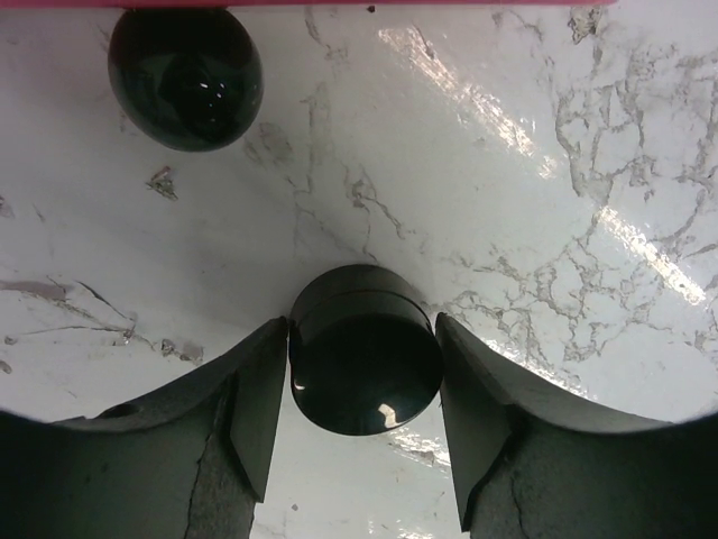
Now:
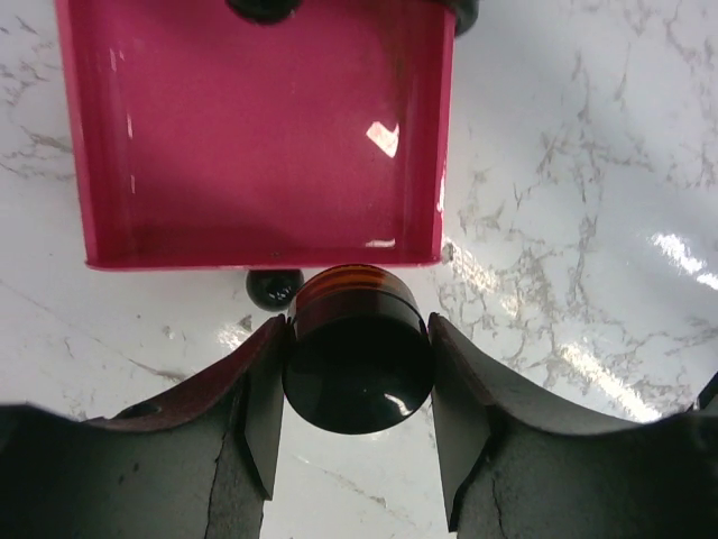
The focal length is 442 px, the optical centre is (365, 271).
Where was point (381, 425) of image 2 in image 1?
moved
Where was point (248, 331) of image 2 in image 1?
[170, 201]
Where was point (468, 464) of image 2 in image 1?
on the gripper
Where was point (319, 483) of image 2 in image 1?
[331, 438]
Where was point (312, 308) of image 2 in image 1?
moved
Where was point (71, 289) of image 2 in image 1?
out of view
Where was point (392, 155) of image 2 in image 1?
out of view
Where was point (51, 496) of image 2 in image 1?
on the gripper
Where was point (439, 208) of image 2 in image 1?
out of view
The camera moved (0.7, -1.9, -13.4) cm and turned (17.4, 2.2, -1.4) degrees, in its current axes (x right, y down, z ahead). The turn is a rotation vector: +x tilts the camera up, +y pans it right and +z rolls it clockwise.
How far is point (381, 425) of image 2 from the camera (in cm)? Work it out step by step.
In image 1: it moved, so can't triangulate
Depth by eye ≈ 13.2 cm
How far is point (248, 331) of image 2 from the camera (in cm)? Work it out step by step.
In image 1: (170, 201)
Lens distortion: small
Corrected for the turn = (170, 201) rotated by (-17.4, -2.2, 1.4) degrees = (150, 331)
Disparity in x = 150 − 248 = -98 px
Pixels from centre = 150 − 365 = -215 px
Depth = (focal length × move right − pixels from centre × move ahead) ÷ disparity = (442 × 0.7 − (-215) × (-13.4)) ÷ (-98) = (309.4 − 2881) ÷ (-98) = -2571.6 ÷ (-98) = 26.2 cm
